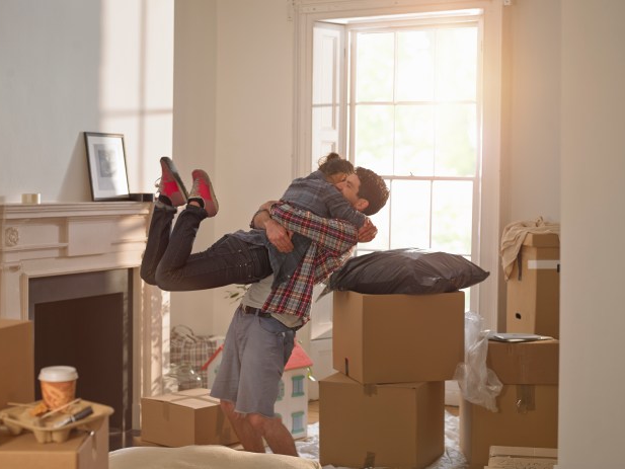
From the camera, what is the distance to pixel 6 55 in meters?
3.62

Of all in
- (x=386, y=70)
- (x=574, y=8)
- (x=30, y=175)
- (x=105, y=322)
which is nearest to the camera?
(x=574, y=8)

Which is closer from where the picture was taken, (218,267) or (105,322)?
(218,267)

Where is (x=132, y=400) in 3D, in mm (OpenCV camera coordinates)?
(-936, 863, 4501)

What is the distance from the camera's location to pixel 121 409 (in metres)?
4.47

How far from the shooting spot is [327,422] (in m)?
3.88

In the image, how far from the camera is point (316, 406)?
17.4 ft

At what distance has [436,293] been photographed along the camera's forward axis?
3769 mm

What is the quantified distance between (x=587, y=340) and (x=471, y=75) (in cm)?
283

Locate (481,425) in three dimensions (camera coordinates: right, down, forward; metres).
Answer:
(0.75, 0.85, 3.87)

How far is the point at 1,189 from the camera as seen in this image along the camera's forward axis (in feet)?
11.9

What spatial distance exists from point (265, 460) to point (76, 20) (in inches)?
92.5

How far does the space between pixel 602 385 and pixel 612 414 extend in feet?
0.31

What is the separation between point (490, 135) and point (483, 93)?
0.25m

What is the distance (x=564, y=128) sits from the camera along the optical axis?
8.94ft

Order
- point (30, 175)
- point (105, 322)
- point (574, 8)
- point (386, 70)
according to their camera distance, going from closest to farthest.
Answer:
point (574, 8), point (30, 175), point (105, 322), point (386, 70)

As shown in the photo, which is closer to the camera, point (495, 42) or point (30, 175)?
point (30, 175)

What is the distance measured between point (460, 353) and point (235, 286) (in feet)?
6.37

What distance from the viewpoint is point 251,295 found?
131 inches

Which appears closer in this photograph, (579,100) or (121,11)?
(579,100)

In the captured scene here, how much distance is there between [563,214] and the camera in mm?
2752

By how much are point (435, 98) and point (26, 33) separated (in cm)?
252

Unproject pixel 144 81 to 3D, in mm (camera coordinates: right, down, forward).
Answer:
(-882, -803, 4548)
